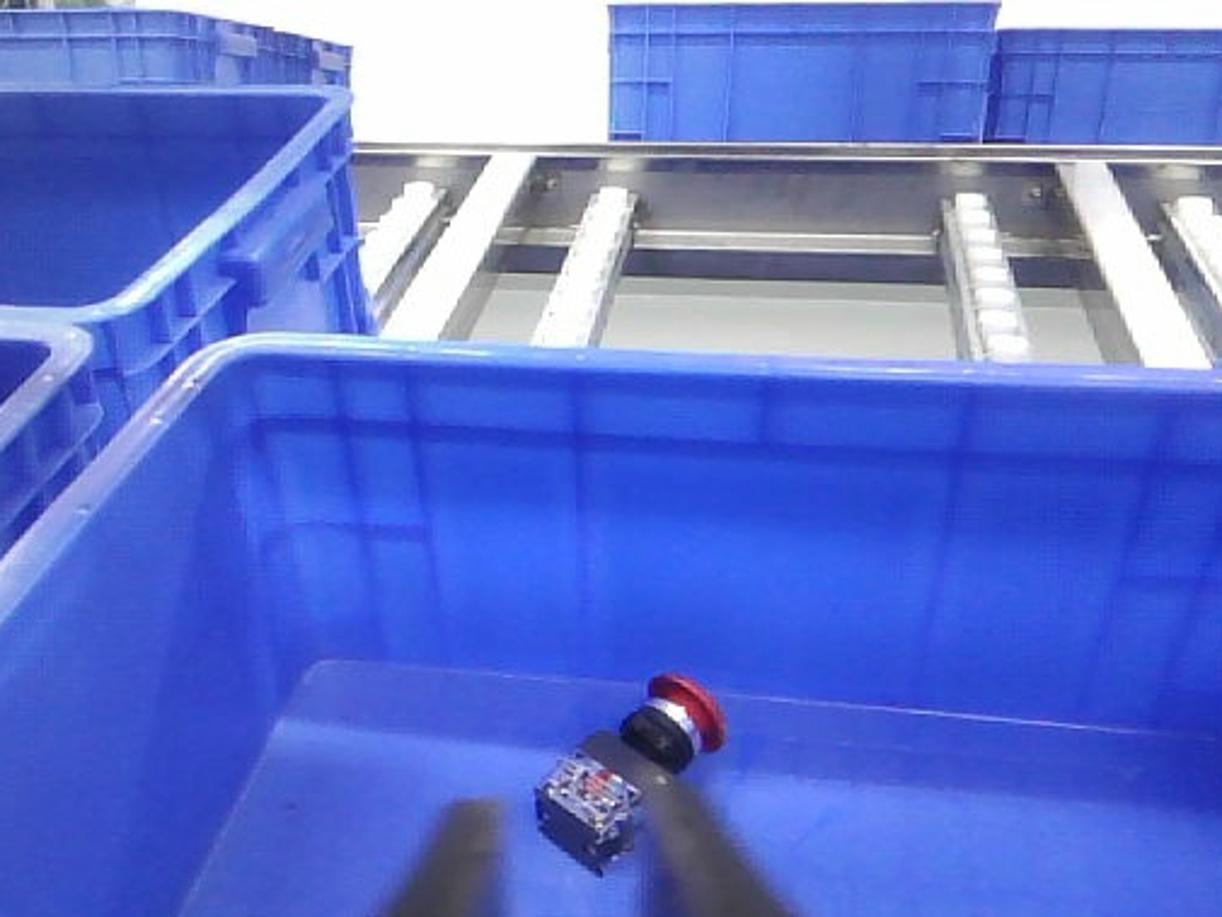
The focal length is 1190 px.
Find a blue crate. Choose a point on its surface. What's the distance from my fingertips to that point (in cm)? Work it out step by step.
Where the fingertips would meet: at (579, 879), depth: about 11.7 cm
Blue crate: at (698, 71), depth: about 137.8 cm
Ahead = object depth - fingertip depth = 137.8 - 11.7 = 126.1 cm
Right of the fingertips: about 16.8 cm
Down from the fingertips: about -58.6 cm
Total distance = sqrt(ahead^2 + right^2 + down^2) = sqrt(126.1^2 + 16.8^2 + (-58.6)^2) = 140.1 cm
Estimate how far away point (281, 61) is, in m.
1.707
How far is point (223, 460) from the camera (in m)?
0.454
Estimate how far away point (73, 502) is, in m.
0.375
